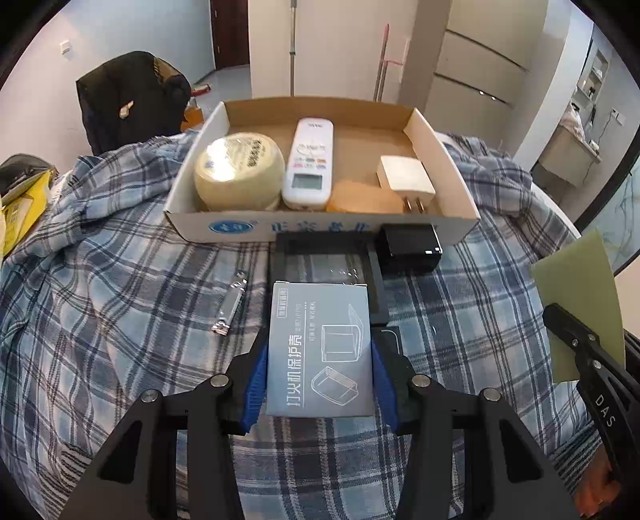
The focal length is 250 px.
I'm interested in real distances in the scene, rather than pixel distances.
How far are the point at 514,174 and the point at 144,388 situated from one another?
0.438m

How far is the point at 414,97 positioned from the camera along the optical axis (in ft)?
3.304

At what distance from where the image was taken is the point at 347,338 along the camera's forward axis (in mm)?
104

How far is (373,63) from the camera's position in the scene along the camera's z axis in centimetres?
104.5

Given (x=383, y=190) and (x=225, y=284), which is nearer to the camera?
(x=225, y=284)

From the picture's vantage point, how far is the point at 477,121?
0.908 meters

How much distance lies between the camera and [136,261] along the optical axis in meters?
0.169

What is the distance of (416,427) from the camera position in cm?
6.2

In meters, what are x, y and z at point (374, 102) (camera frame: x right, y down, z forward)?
(0.066, -0.201, 0.239)

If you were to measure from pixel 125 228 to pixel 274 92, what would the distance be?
1.506 m

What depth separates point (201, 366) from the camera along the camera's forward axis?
0.437ft

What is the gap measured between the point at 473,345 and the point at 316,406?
0.428 ft

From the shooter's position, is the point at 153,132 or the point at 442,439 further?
the point at 153,132

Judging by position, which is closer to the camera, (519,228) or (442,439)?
(442,439)

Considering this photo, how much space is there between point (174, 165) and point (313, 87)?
4.633 ft

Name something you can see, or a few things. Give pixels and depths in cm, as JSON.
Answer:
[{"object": "small metal nail clipper", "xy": [230, 306], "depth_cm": 15.3}, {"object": "pale blue-grey carton", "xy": [320, 352], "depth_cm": 10.1}, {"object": "flat black case", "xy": [328, 256], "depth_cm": 18.2}, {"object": "white plug adapter", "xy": [404, 176], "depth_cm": 20.3}, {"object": "black block", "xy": [410, 246], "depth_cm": 15.6}, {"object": "plaid cloth", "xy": [120, 300], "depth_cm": 14.5}]

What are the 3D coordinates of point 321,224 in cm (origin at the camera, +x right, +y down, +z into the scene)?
(0.1, -3.1, 16.3)

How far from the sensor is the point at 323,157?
0.213 meters
